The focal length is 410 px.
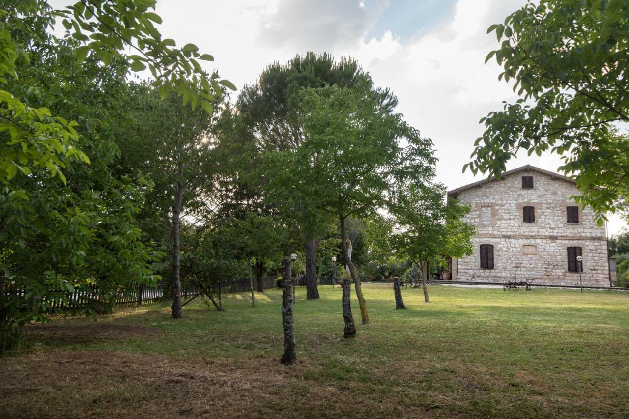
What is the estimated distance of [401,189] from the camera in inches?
408

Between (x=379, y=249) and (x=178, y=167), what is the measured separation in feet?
31.0

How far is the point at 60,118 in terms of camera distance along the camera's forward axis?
121 inches

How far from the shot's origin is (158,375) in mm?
5789

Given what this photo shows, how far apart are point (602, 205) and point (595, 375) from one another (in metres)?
2.42

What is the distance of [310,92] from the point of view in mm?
11297

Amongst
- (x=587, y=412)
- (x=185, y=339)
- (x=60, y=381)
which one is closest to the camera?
(x=587, y=412)

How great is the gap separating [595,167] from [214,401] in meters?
5.38

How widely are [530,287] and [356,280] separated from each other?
22.4 metres

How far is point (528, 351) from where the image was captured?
7355 mm

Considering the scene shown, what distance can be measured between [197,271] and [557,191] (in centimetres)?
2828

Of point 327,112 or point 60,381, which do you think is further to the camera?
point 327,112

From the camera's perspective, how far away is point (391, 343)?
8.16m

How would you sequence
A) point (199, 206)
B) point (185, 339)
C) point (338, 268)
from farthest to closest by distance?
point (338, 268) → point (199, 206) → point (185, 339)

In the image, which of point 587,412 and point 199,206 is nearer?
point 587,412

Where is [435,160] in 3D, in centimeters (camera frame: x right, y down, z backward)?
(304, -122, -1028)

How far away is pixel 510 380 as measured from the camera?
5.52m

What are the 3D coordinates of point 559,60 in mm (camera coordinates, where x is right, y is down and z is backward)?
(2674, -1625, -4461)

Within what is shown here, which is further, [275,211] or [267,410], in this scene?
[275,211]

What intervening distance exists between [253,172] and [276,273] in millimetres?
26026

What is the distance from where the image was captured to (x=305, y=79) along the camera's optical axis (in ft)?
66.2

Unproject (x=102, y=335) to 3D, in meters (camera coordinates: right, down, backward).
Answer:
(-4.89, 2.91, -9.42)

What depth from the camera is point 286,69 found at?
72.4 feet
